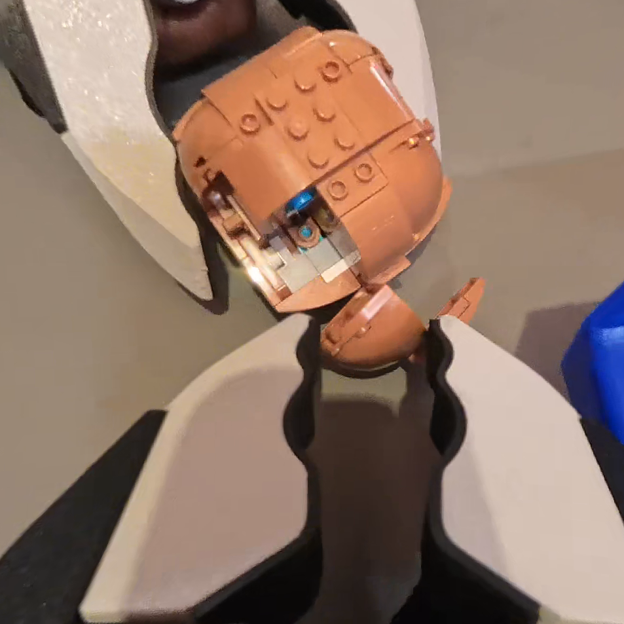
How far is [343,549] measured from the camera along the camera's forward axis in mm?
147

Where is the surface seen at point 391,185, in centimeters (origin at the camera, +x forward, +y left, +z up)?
(13.2, -2.1, 3.1)

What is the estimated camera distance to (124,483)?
0.266ft

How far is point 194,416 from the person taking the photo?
0.310 feet

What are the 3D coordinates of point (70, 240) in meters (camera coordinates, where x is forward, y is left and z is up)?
(0.211, 0.087, 0.025)

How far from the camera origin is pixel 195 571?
67mm

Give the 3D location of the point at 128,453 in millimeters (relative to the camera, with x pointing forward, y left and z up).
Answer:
(87, 28, -23)

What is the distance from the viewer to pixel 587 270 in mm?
166

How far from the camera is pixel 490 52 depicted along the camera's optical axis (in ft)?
0.692

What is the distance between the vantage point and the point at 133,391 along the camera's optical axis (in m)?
0.181

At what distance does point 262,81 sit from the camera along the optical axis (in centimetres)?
13.4

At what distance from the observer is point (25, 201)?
22.3 cm
